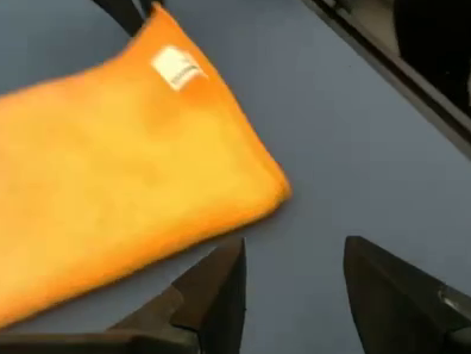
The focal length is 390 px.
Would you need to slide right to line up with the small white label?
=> no
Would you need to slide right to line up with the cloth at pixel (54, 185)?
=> no
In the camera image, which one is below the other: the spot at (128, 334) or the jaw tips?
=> the spot at (128, 334)
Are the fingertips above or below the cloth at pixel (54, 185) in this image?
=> below
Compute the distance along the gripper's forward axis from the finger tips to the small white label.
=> 15.3 cm
